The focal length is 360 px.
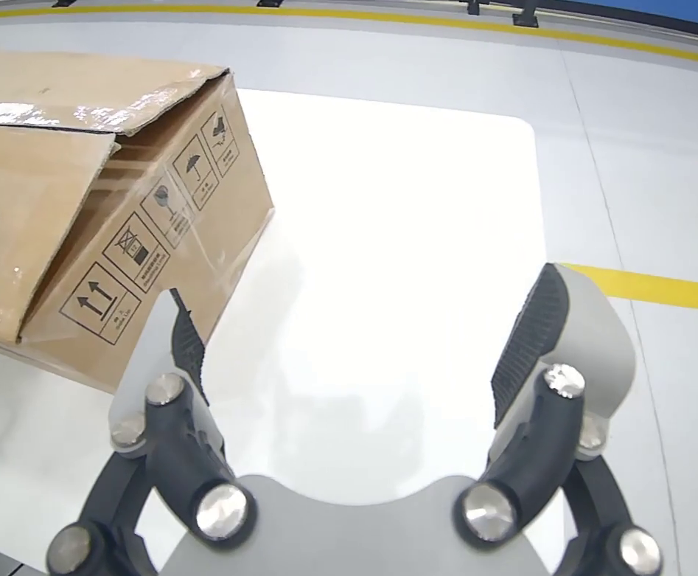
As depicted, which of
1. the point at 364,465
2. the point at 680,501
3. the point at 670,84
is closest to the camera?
the point at 364,465

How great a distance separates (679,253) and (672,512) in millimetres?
779

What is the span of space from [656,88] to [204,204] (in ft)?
7.114

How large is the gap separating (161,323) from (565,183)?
1433mm

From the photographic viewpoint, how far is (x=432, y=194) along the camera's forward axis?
40.8cm

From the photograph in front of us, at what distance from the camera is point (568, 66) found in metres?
1.557

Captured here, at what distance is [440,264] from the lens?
14.32 inches

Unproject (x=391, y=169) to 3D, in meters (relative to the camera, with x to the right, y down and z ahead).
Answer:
(0.052, -0.143, 0.431)

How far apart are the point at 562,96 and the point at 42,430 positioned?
1936mm

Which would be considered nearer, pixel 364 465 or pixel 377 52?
pixel 364 465

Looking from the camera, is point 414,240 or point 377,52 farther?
point 377,52

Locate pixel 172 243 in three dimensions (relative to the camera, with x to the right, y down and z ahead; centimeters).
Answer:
(-12.6, -3.0, 26.4)

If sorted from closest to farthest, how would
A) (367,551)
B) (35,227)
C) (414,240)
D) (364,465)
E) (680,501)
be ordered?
1. (367,551)
2. (35,227)
3. (364,465)
4. (414,240)
5. (680,501)

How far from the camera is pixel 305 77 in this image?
1.610m

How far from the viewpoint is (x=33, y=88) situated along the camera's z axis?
26.5cm

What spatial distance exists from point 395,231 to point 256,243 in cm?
15.1

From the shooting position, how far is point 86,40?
6.065ft

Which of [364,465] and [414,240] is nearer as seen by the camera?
[364,465]

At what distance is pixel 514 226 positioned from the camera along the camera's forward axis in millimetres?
381

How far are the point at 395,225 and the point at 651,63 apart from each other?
7.176ft

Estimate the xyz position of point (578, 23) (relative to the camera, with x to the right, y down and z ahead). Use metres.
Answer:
(1.293, -1.471, 1.708)

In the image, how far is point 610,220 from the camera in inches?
43.72

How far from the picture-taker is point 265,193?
38.3 cm
